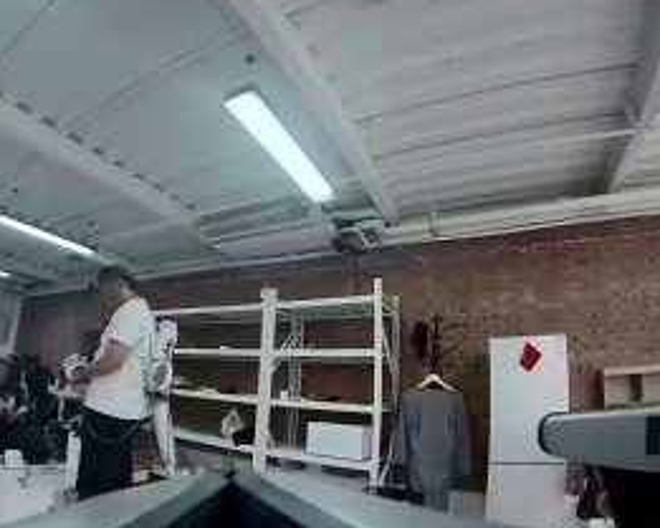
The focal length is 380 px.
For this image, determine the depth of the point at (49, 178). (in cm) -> 294.8 centimetres
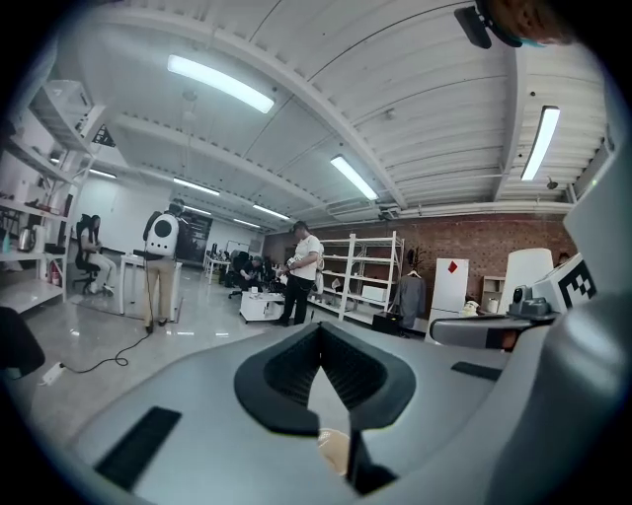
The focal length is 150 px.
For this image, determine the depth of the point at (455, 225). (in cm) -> 238.5 centimetres
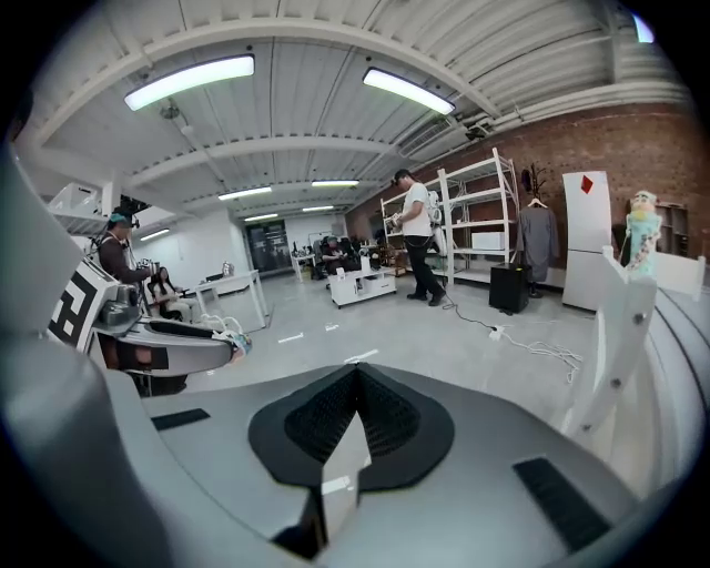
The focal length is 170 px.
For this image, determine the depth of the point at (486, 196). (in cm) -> 201.4 centimetres
